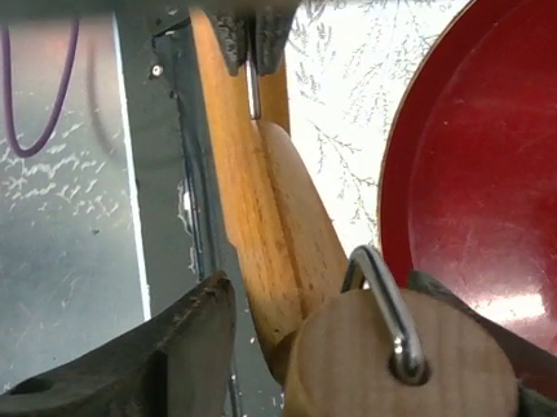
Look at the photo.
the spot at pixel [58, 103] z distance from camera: 0.553 meters
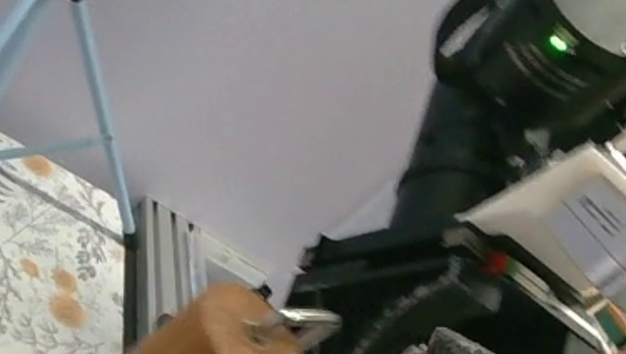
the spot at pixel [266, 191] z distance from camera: 0.954 meters
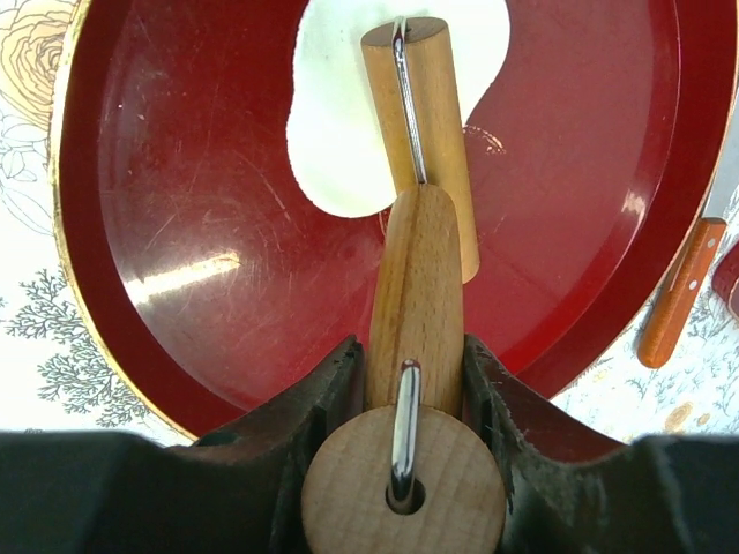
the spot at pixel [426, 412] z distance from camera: 0.091 meters
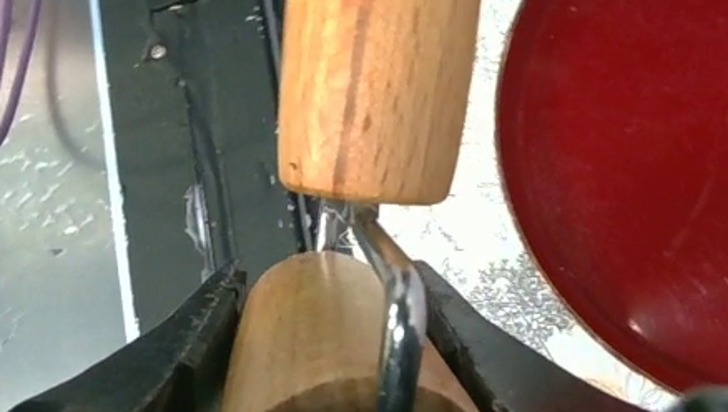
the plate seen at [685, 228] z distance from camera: 0.371 meters
